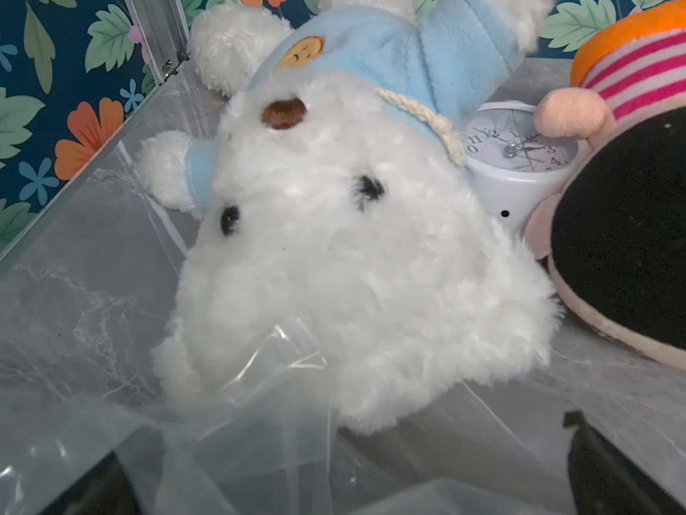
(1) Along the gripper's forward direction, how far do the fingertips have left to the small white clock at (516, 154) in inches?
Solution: 6.1 inches
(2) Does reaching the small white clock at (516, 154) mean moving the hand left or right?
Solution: right
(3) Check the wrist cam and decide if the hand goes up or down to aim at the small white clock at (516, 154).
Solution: up
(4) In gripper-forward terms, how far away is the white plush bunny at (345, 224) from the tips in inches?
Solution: 2.0 inches
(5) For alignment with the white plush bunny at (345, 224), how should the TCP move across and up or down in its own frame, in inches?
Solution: left by 0.3 inches, up by 1.1 inches
